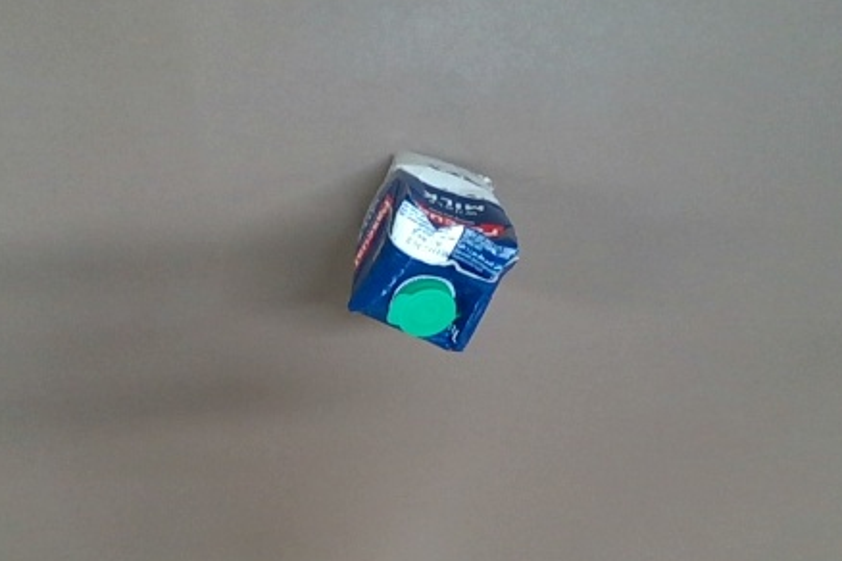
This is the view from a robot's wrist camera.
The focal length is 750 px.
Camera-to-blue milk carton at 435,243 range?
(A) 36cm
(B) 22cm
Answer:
A
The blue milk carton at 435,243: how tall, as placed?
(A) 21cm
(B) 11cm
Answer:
A
